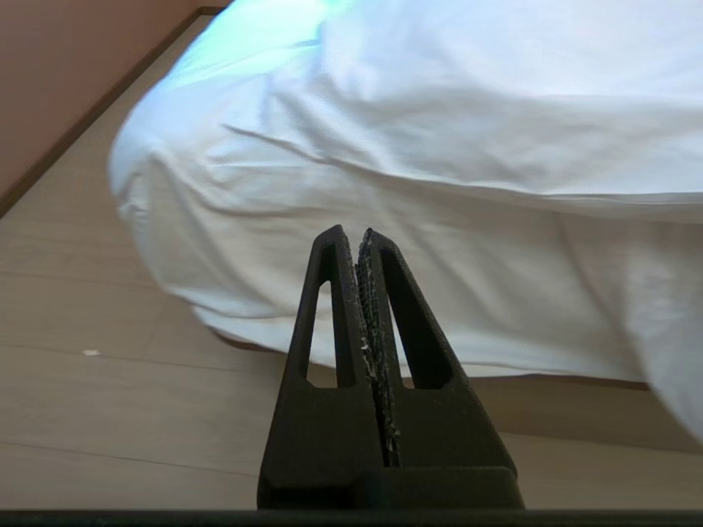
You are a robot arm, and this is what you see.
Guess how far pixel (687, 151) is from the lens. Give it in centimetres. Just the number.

34.1

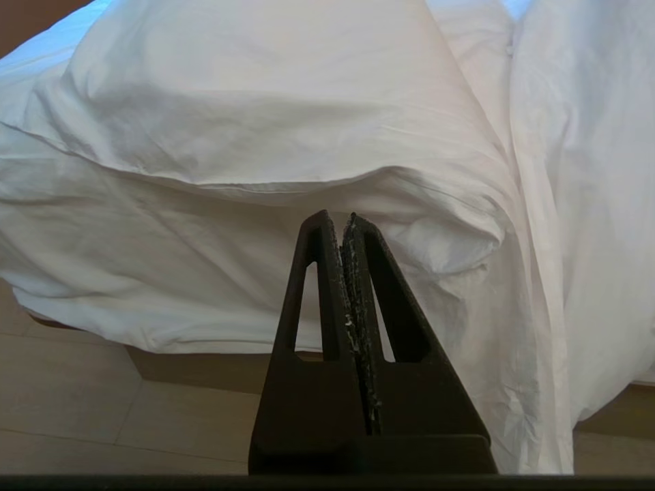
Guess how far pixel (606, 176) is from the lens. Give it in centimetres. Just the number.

37.8

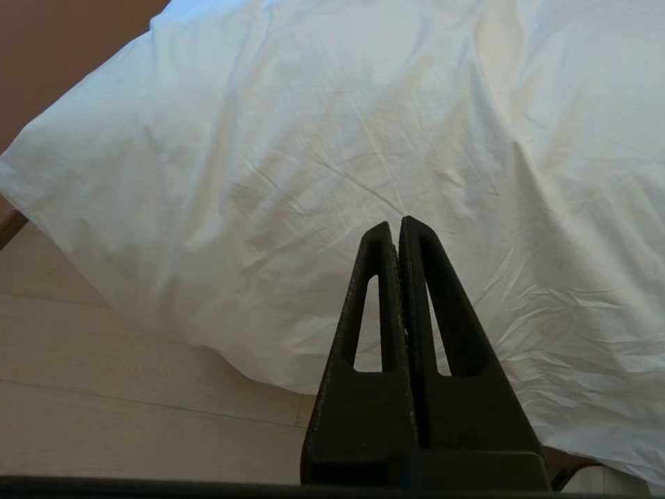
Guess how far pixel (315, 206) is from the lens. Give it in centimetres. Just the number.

47.4

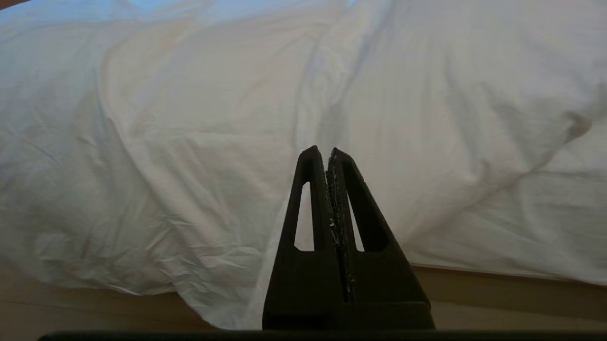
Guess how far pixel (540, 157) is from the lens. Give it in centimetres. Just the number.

34.7

